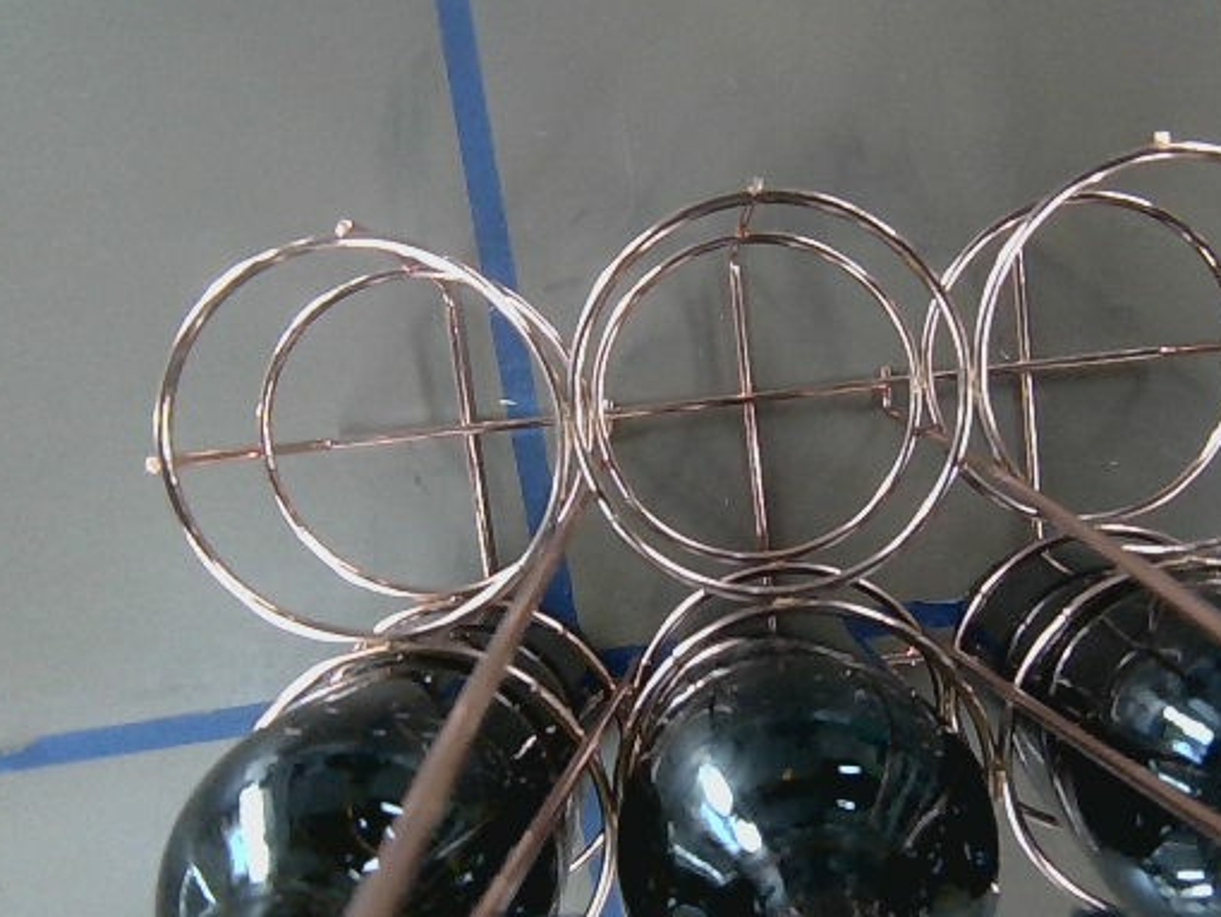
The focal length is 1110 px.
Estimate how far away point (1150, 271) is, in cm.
34.7
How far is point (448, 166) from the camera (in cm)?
33.7
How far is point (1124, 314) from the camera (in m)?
0.349
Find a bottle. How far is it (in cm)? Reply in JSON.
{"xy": [810, 834], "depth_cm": 17.6}
